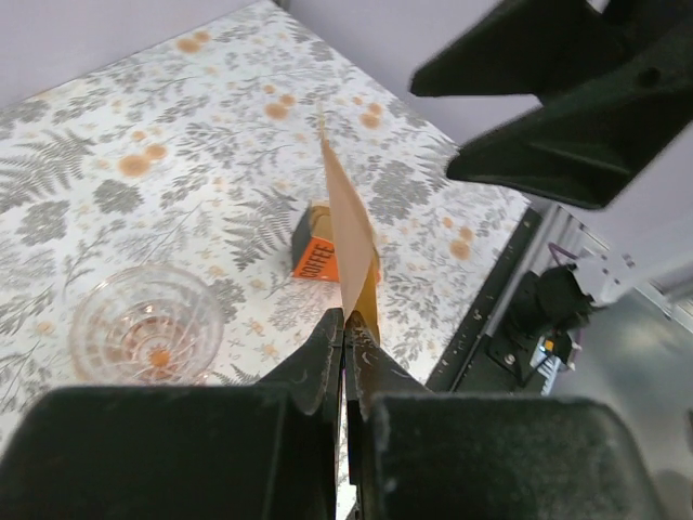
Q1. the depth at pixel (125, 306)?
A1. 0.338 metres

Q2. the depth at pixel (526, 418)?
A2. 0.032 metres

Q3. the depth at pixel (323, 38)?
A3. 0.926 metres

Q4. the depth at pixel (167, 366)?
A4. 0.373 metres

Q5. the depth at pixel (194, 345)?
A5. 0.352 metres

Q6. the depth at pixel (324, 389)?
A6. 0.078 metres

